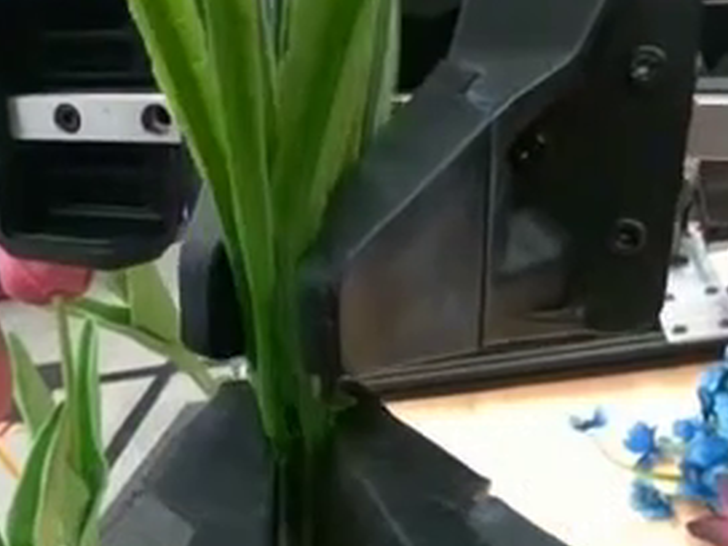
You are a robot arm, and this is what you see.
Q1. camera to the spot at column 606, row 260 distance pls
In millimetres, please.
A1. 137 mm or so.

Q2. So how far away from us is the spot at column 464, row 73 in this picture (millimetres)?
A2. I'd say 118 mm.

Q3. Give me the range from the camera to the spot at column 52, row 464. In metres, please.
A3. I'd estimate 0.261 m.

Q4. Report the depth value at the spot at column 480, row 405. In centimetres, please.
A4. 70.3 cm from the camera.

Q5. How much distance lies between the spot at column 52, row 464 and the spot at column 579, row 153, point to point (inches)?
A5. Around 7.8 in, point to point.

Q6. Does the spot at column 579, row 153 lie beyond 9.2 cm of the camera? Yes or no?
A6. yes

